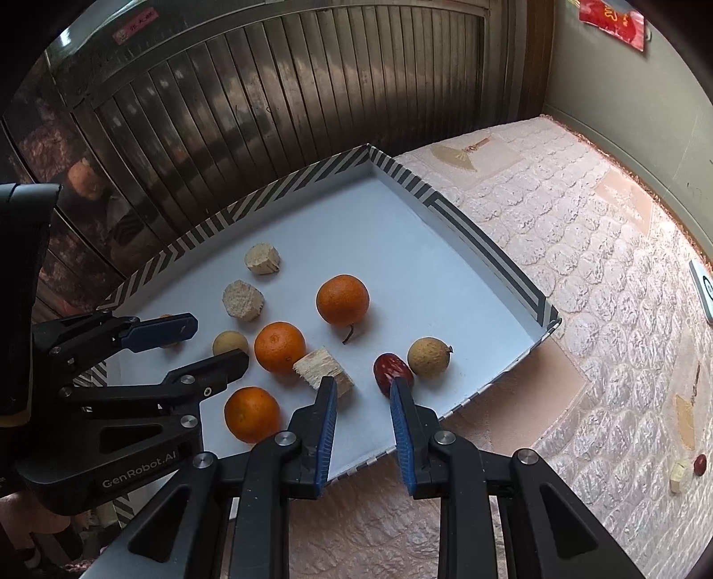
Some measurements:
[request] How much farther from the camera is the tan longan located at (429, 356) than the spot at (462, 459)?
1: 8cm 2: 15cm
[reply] 1: 8cm
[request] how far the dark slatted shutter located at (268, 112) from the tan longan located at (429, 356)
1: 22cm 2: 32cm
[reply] 2: 32cm
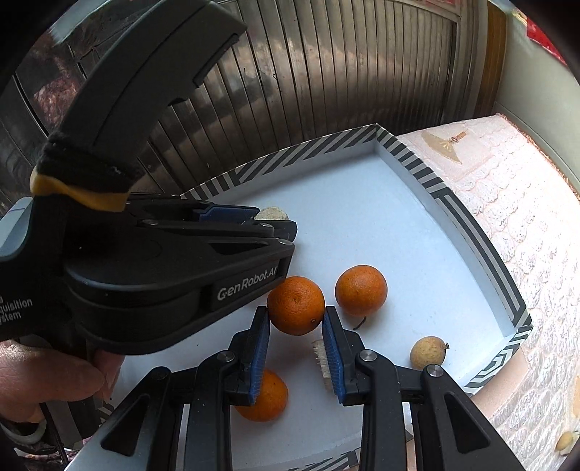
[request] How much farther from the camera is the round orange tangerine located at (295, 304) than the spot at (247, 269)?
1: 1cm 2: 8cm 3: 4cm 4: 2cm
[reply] 3: 4cm
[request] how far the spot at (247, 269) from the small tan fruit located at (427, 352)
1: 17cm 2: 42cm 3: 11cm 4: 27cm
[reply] 3: 11cm
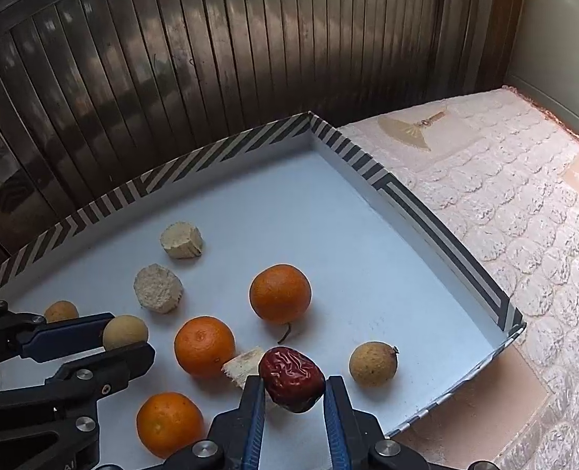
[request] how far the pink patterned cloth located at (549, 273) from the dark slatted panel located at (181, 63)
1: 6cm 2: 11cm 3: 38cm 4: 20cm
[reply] 3: 38cm
